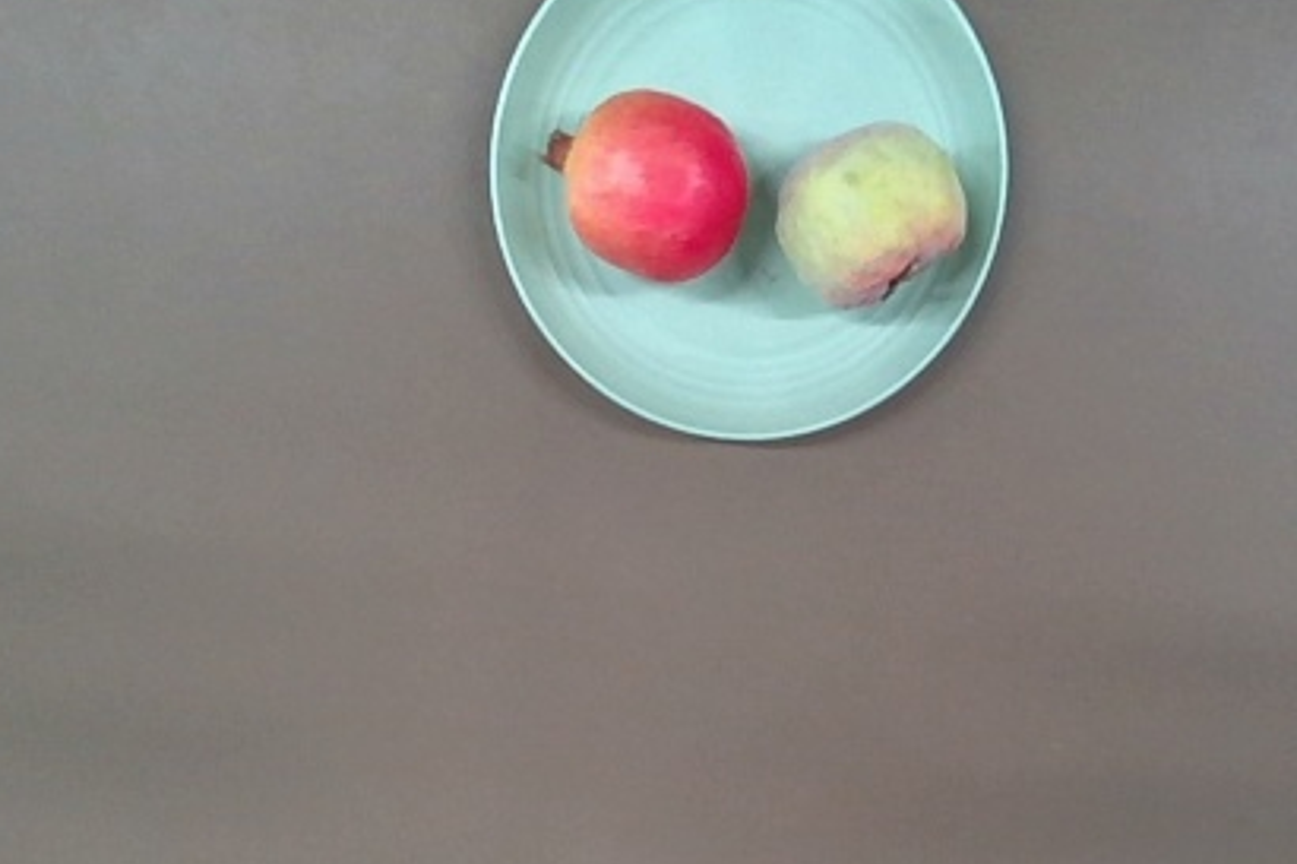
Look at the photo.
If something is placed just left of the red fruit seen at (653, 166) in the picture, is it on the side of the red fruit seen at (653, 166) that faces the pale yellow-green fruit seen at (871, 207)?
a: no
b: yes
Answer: a
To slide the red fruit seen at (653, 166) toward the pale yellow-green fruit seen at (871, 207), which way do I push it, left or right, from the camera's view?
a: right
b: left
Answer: a
